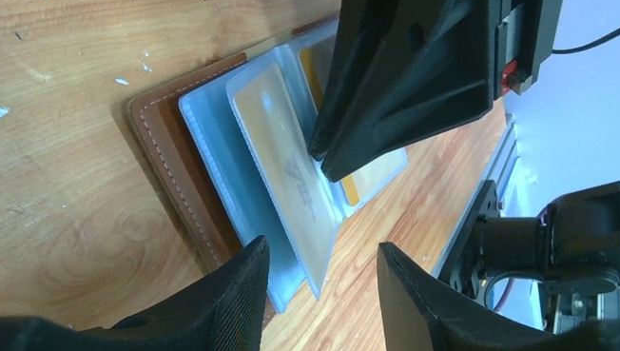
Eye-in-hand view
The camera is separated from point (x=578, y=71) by 57.6 cm.
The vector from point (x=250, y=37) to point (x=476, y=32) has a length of 9.4 cm.
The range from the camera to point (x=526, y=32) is 15.4 cm.
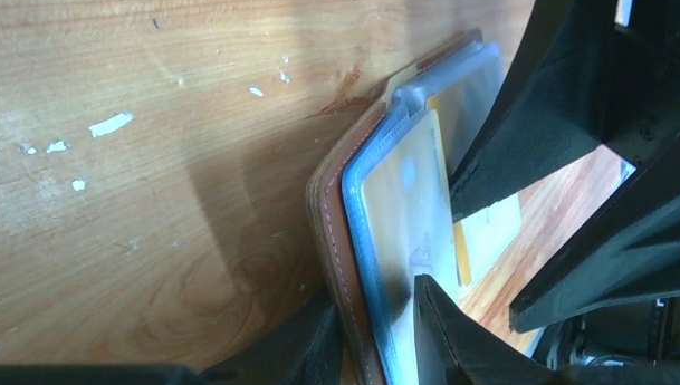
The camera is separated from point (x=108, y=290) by 10.0 cm.
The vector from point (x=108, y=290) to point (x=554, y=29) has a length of 14.1 cm.
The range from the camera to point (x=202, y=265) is 11.6 cm.
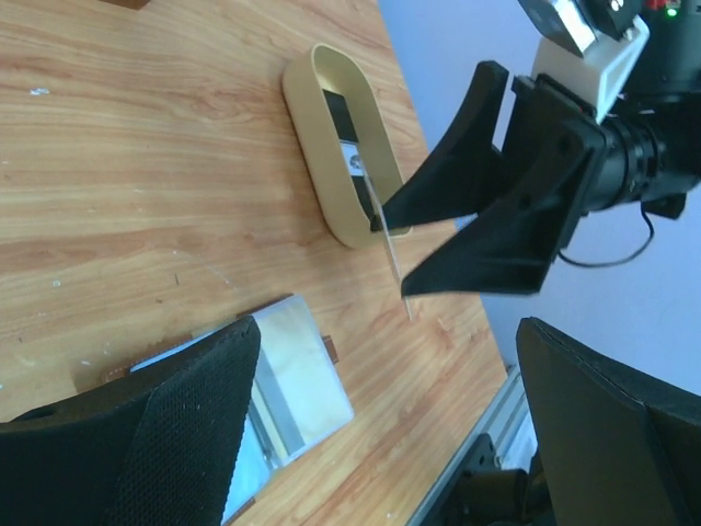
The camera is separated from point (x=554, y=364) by 11.2 cm.
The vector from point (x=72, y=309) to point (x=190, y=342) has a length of 5.8 cm.
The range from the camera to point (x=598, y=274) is 64.9 cm.
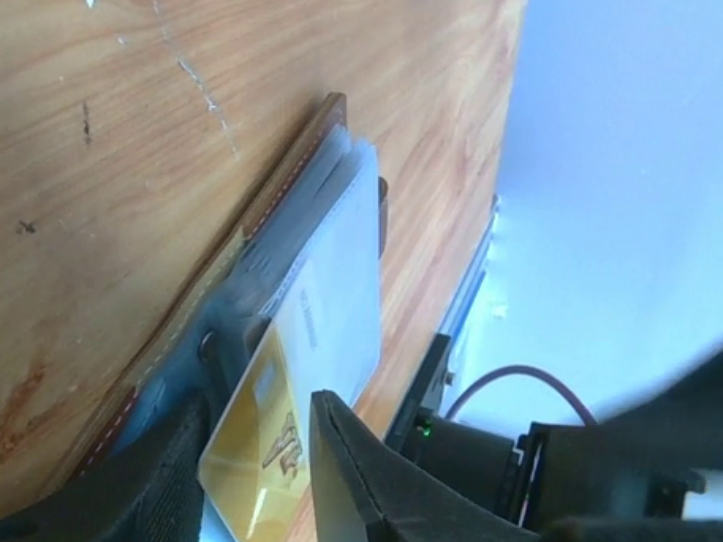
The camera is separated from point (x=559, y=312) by 71.5 cm.
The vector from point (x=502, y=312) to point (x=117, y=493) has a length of 67.8 cm.
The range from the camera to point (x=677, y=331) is 68.1 cm.
